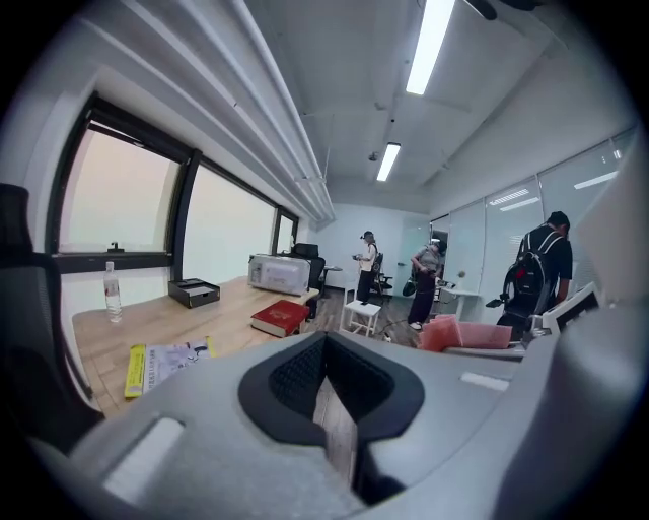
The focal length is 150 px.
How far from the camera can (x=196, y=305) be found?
0.630 meters

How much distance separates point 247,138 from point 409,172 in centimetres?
402.9

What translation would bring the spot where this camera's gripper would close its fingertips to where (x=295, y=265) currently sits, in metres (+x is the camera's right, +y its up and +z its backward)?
(-0.205, -0.003, -0.975)

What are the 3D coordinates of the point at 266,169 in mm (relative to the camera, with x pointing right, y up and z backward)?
(-655, 1022, -1564)

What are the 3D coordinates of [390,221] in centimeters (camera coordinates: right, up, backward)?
(193.8, 102.5, -410.9)

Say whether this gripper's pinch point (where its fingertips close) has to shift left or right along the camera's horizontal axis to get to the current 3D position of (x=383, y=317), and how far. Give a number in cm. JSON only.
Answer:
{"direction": "right", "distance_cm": 115.5}

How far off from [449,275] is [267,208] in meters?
4.039

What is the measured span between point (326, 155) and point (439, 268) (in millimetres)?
3448

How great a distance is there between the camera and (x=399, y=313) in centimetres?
298.6

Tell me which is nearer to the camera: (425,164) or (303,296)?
(303,296)

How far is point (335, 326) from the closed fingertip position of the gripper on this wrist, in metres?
2.307

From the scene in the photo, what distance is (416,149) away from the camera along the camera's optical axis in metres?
2.586

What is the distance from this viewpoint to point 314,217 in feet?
13.221

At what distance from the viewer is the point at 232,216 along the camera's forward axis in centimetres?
163.1

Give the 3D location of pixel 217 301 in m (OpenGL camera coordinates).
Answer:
(-0.607, -0.250, -0.763)

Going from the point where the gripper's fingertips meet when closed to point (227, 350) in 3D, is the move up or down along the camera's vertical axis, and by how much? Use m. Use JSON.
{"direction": "down", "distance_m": 0.254}

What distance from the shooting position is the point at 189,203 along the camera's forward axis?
3.164ft

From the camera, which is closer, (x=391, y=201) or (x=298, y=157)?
(x=298, y=157)

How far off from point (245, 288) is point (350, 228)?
3.672 metres

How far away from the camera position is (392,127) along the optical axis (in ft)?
7.002

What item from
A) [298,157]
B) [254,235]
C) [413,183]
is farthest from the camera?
[413,183]

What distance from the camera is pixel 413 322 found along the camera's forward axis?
2.401 m

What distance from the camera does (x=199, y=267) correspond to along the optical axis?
1248 millimetres

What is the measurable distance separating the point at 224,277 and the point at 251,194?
1141 millimetres

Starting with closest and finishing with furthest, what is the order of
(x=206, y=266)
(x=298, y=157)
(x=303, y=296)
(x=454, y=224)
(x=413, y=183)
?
(x=303, y=296)
(x=206, y=266)
(x=298, y=157)
(x=454, y=224)
(x=413, y=183)

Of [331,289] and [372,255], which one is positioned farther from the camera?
[331,289]

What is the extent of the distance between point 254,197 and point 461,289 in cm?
371.7
